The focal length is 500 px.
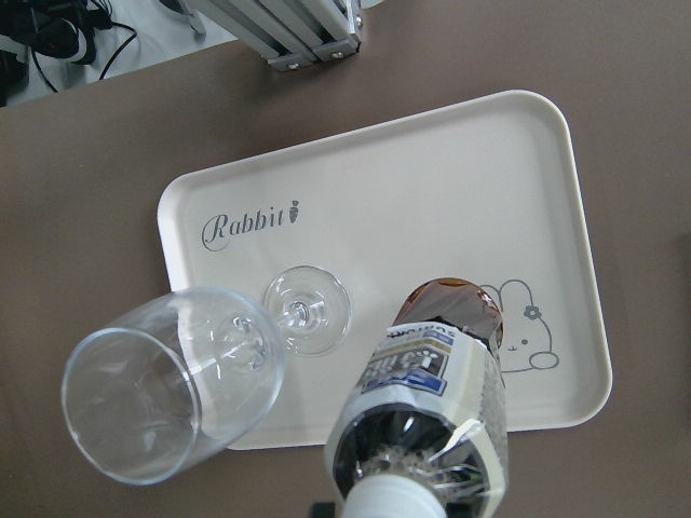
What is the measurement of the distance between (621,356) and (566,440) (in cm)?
6.8

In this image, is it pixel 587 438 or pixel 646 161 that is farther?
pixel 587 438

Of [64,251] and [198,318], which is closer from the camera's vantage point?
[198,318]

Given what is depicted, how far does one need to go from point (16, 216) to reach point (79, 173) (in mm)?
83

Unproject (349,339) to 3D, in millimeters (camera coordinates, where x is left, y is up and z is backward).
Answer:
(-2, -61, -373)

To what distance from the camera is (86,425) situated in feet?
0.662

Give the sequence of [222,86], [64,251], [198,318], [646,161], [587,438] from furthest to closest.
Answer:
[64,251] → [222,86] → [587,438] → [646,161] → [198,318]

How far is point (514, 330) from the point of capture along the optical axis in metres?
0.339

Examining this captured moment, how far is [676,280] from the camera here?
0.311 metres

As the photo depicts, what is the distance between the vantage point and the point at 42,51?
0.467m

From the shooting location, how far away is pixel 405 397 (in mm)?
160

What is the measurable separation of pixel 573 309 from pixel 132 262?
34.6 cm

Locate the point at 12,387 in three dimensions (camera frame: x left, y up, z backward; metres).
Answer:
(0.320, -0.125, -0.475)

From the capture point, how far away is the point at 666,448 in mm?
320

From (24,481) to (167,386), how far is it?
41.2cm

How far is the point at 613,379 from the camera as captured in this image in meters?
0.326

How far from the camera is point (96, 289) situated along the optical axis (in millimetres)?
437

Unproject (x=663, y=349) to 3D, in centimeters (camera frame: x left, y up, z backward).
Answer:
(-20.1, -5.8, -31.6)

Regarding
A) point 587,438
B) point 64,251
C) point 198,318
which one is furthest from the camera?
point 64,251

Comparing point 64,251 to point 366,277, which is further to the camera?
point 64,251

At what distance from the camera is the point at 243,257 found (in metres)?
0.393

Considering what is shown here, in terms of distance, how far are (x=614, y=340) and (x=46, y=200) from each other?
18.50 inches

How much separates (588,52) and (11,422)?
1.907ft
